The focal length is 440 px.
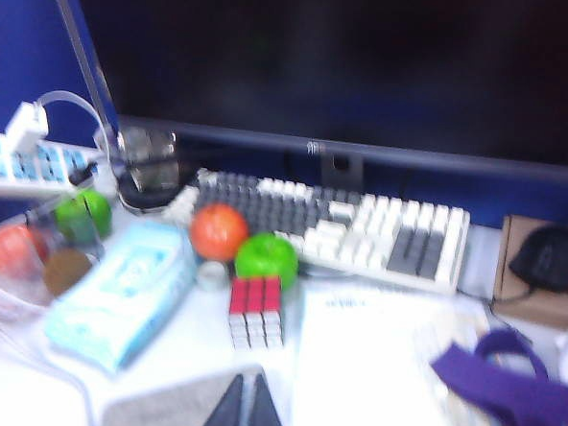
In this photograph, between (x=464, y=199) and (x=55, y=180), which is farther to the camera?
(x=55, y=180)

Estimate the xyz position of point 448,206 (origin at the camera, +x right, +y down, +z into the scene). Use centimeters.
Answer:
(24.0, -0.9, 63.5)

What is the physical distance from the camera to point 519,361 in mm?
436

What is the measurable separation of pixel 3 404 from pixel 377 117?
50.2cm

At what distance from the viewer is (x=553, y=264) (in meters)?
0.483

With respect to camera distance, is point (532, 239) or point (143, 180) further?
point (143, 180)

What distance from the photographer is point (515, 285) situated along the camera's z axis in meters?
0.502

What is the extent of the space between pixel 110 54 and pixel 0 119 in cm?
27.3

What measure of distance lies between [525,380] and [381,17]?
1.107ft

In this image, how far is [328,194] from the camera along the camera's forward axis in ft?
2.130

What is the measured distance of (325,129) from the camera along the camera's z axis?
502 mm

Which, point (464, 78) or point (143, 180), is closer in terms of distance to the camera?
point (464, 78)

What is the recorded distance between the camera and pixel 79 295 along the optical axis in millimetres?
542

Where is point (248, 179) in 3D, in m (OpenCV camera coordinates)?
(-0.057, -0.054, 0.707)

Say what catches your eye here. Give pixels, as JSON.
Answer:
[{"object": "glasses case", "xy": [160, 406]}]

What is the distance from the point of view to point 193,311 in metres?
0.551

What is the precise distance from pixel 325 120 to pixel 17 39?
0.543 m

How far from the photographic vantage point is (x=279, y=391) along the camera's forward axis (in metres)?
0.447
